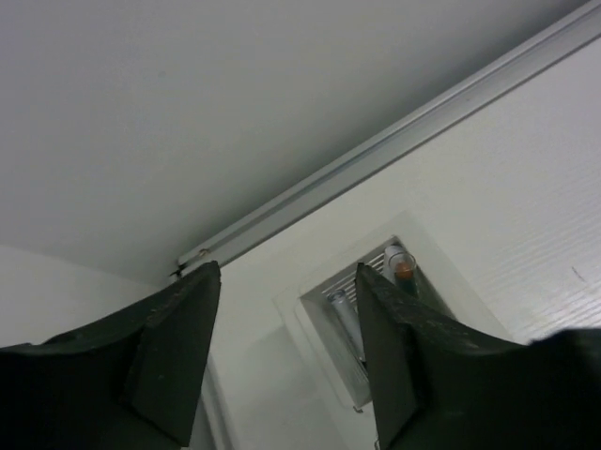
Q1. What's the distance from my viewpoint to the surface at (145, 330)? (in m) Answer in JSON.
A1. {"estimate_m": 0.08}

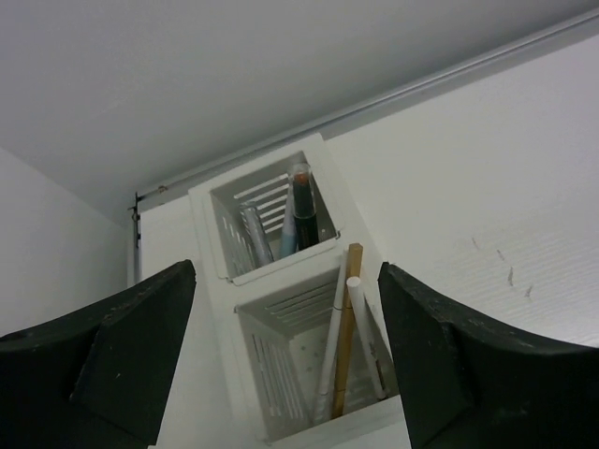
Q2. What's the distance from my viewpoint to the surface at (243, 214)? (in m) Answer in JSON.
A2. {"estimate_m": 0.29}

